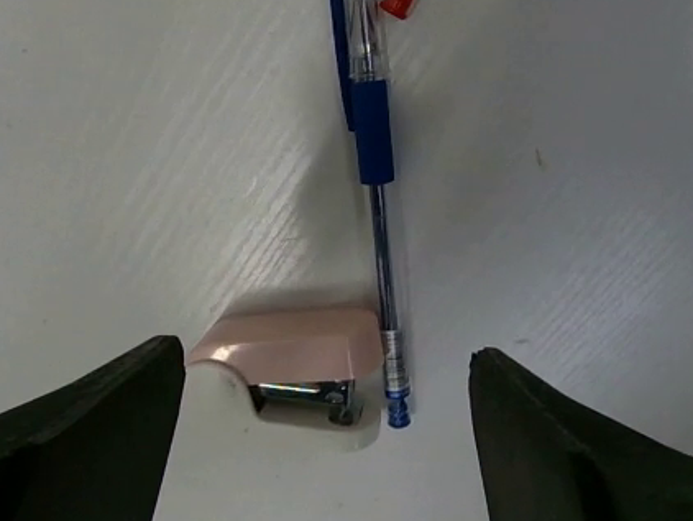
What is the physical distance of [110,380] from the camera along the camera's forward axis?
113mm

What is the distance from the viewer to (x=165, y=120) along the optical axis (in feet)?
0.66

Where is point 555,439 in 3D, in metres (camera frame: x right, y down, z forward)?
(0.029, 0.024, 0.087)

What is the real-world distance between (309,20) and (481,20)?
4.8 cm

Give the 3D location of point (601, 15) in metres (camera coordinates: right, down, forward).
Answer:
(0.068, -0.065, 0.173)

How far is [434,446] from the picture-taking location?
22.4 centimetres

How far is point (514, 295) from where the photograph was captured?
202 millimetres

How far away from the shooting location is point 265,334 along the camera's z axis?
0.20 metres

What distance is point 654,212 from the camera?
187 mm

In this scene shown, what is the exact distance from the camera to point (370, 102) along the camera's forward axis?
0.18 metres

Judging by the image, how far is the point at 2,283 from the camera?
23.0 cm

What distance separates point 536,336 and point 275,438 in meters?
0.10

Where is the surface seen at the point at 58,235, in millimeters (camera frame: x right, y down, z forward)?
(-98, -8, 220)

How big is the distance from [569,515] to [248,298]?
15.2 centimetres

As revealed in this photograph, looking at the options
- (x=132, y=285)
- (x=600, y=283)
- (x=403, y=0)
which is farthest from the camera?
(x=132, y=285)

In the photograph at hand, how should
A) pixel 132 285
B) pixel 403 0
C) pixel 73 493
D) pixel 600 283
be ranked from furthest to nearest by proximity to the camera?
pixel 132 285
pixel 600 283
pixel 403 0
pixel 73 493

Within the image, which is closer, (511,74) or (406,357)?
(511,74)

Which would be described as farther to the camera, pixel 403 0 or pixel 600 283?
pixel 600 283

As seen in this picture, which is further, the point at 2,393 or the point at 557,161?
the point at 2,393

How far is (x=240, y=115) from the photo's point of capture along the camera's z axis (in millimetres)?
197

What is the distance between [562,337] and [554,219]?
3.9cm

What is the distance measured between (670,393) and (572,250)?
0.195ft

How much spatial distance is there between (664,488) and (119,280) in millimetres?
193
